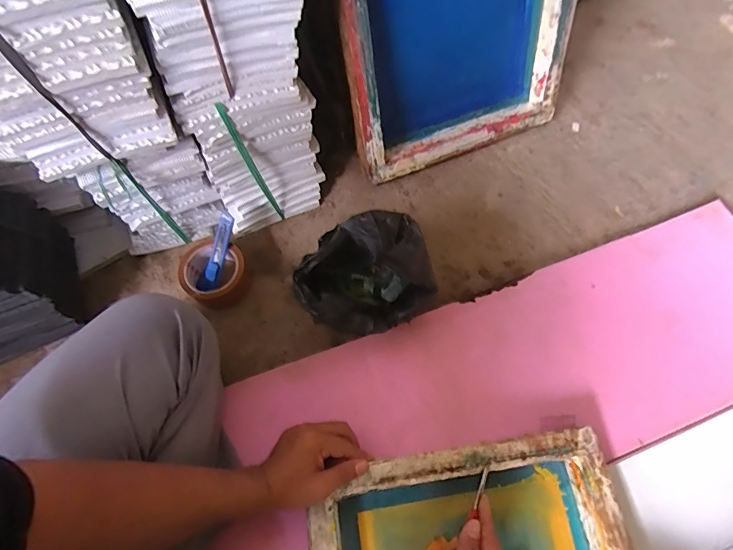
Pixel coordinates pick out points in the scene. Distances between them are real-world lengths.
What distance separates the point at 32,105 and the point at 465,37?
588 mm

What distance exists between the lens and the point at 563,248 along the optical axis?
675 millimetres

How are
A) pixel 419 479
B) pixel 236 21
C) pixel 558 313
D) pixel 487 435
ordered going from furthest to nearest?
pixel 558 313 → pixel 487 435 → pixel 419 479 → pixel 236 21

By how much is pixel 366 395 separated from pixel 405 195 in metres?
0.347

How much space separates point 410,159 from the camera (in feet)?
2.334

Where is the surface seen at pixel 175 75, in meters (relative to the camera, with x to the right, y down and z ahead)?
(-0.208, -0.217, 0.458)

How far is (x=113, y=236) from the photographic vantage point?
0.683 meters

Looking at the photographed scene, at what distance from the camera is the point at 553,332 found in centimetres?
60.9

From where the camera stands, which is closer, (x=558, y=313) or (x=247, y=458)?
(x=247, y=458)

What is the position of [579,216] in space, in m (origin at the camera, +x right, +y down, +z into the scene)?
(0.357, -0.099, 0.706)

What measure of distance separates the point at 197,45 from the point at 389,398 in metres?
0.477

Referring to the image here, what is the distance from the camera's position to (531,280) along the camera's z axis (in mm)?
635

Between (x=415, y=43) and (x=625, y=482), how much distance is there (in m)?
0.682

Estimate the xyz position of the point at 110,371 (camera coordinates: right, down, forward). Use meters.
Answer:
(-0.256, 0.096, 0.421)

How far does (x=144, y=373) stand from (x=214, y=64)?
34.1 centimetres

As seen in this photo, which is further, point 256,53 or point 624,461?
point 624,461

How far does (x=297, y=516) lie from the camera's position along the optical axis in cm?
51.5

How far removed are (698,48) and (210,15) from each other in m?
0.922

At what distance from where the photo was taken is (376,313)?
22.02 inches

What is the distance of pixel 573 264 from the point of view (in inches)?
25.21

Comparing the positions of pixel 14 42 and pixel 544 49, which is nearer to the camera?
pixel 14 42

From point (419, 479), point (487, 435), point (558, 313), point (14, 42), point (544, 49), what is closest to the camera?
point (14, 42)

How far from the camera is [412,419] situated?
566mm
